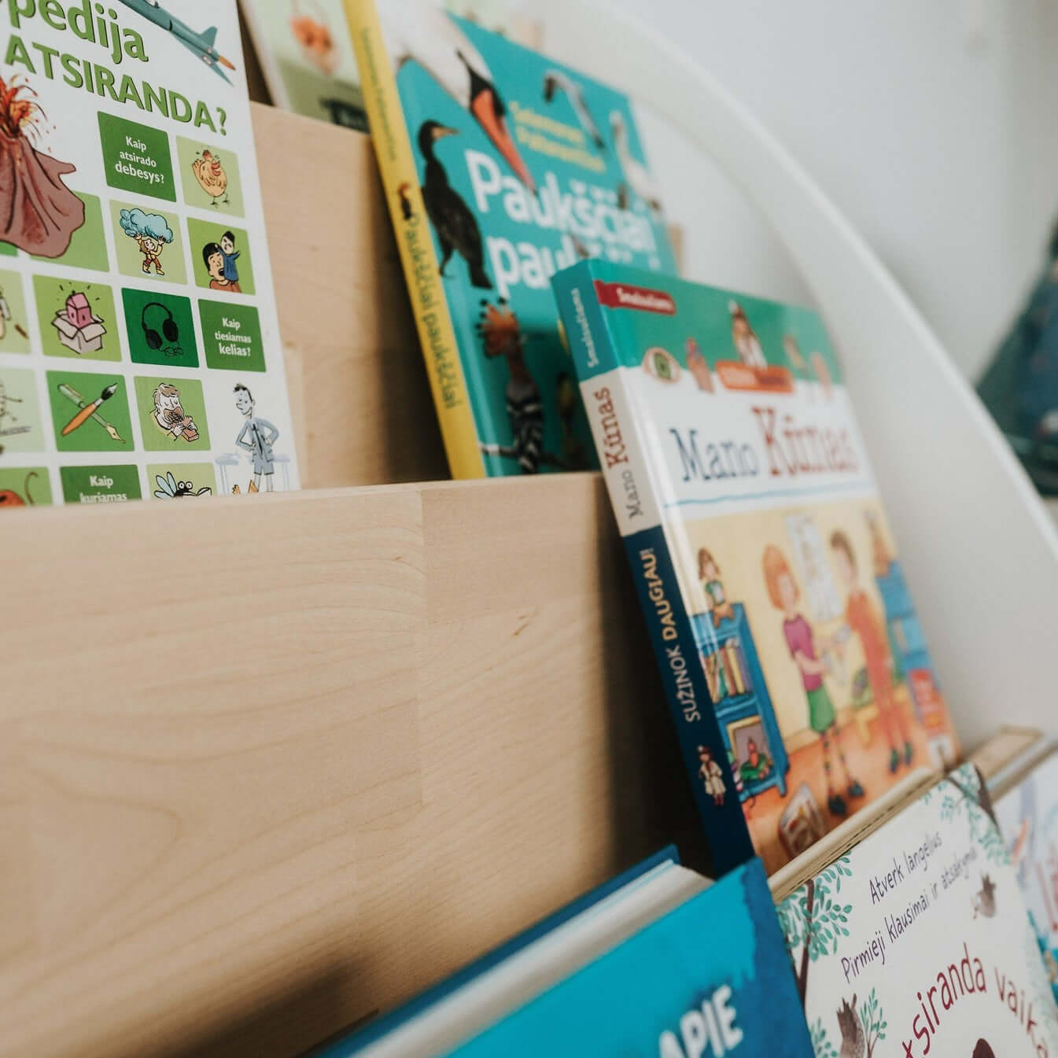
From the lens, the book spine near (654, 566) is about 21 in away.
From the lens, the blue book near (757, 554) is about 23 in away.
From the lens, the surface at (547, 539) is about 21 in away.
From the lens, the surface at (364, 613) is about 18 in away.
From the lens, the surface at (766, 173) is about 29 in away.
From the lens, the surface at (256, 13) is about 22 in away.
